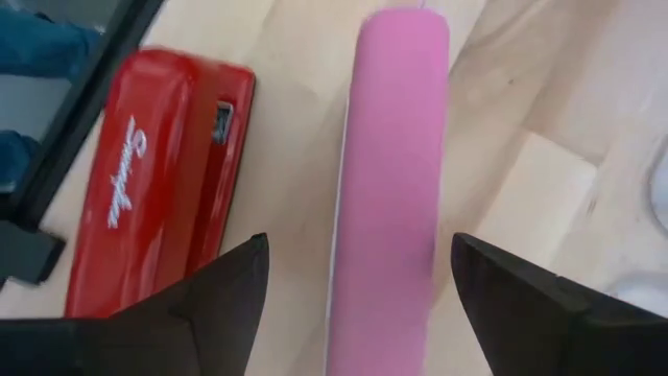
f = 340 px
Which sideways direction is away from the red stapler @ column 157, row 198 for the gripper, left or right? right
Relative to the pink stapler @ column 391, row 179, how far left/right, up/down and forward/back is the red stapler @ column 157, row 198, using the camera's directions? Roughly is fine. left by 8 cm, down by 1 cm, forward by 1 cm
